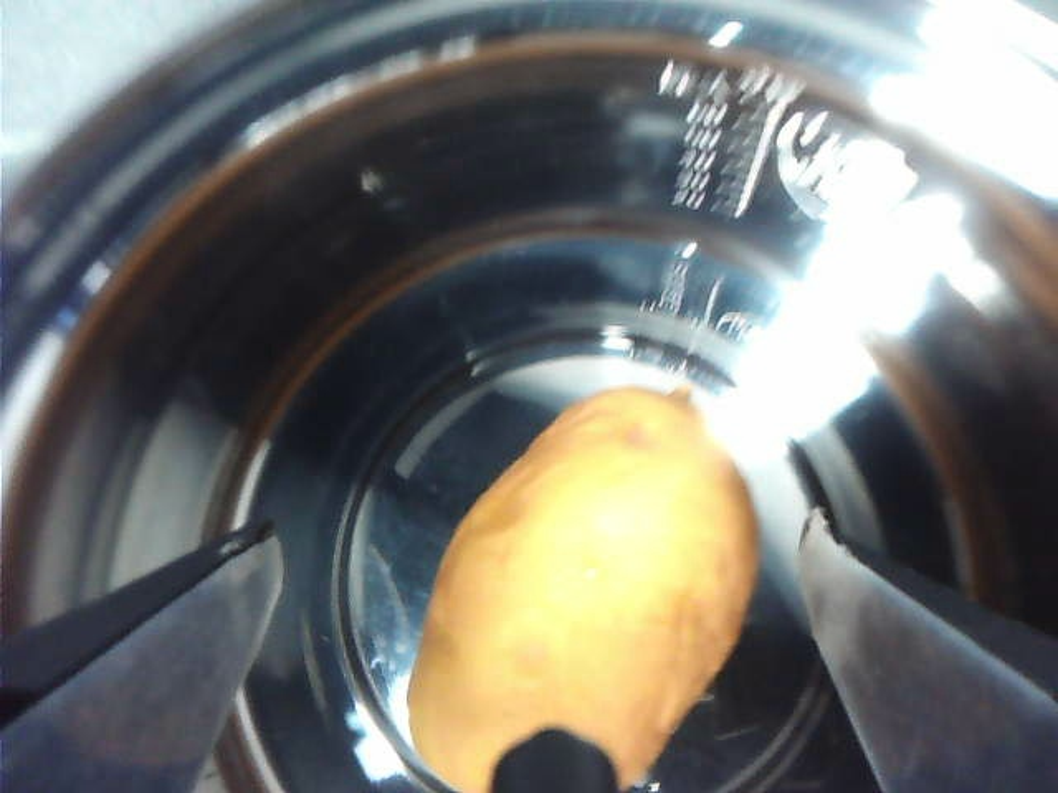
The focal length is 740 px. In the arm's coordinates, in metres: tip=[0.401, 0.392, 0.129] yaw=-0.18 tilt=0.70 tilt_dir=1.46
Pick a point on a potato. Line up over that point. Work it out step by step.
Potato: pixel (586, 577)
Going straight down, the gripper lands at: (542, 540)
Gap right in the image ≈ 0.007 m
Gap up in the image ≈ -0.007 m
Image right, in the arm's axes = (cos(yaw), sin(yaw)) = (cos(-0.18), sin(-0.18)) = (0.984, -0.179)
Image up, in the arm's axes = (-sin(yaw), cos(yaw)) = (0.179, 0.984)
Move = gap right * image right + gap up * image up = 0.007 * (0.984, -0.179) + (-0.007) * (0.179, 0.984) = (0.006, -0.008) m
Target = tip + move = (0.401, 0.392) + (0.006, -0.008) = (0.407, 0.384) m
Distance to move = sqrt(0.006^2 + (-0.008)^2) = 0.010 m
Lined up before the move (within 0.02 m)? 0.010 < 0.02, so yes
